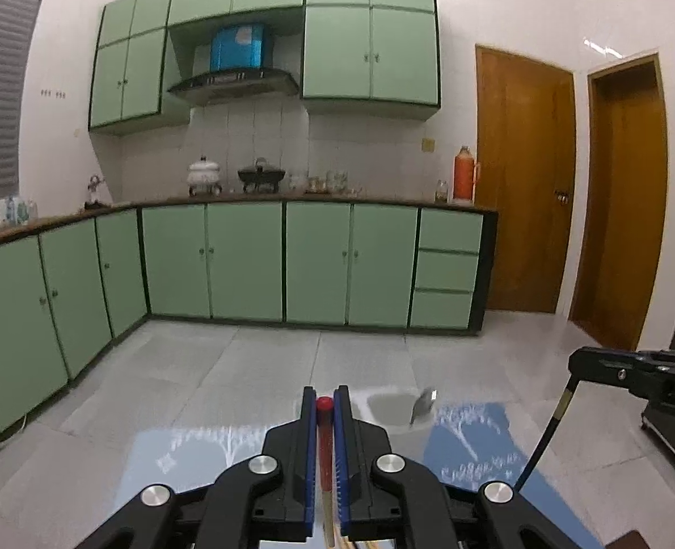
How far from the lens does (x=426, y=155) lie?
2263mm

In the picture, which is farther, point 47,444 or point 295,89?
point 295,89

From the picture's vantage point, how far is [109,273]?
1612mm

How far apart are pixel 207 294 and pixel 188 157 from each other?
1.09 meters

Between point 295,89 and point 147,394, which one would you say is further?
point 295,89

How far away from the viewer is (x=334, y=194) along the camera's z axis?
1916 mm

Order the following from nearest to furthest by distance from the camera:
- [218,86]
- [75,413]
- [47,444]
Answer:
[47,444] → [75,413] → [218,86]

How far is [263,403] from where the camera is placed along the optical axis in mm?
1331

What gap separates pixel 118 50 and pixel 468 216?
2.54 metres

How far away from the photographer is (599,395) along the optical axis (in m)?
1.35

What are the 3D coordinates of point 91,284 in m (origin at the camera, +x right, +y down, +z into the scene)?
(-1.236, 0.020, 1.434)

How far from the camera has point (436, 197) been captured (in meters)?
1.91

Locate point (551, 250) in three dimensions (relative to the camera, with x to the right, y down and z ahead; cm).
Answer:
(169.7, -22.8, 238.6)

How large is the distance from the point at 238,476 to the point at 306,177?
1.97m

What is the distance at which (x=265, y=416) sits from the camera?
4.093 ft

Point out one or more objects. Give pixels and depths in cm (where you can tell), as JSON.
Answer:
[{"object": "spoon", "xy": [423, 405], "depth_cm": 36.7}, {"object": "red-topped chopstick", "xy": [324, 441]}]

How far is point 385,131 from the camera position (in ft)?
7.33

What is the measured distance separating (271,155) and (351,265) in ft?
3.33
